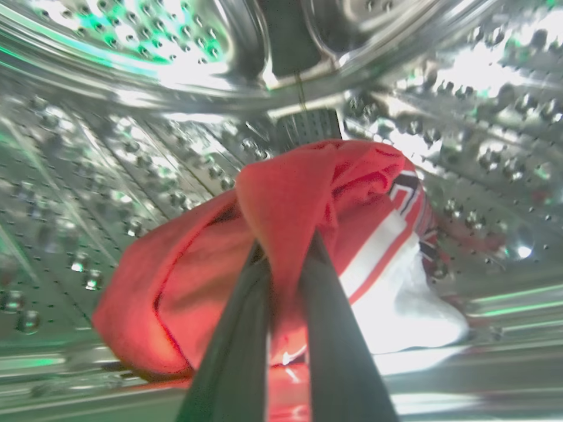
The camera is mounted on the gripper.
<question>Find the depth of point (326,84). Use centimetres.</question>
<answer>around 30.5 cm</answer>
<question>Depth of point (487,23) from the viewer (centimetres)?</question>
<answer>around 22.8 cm</answer>
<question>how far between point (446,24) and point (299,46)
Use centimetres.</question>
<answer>around 13.6 cm</answer>
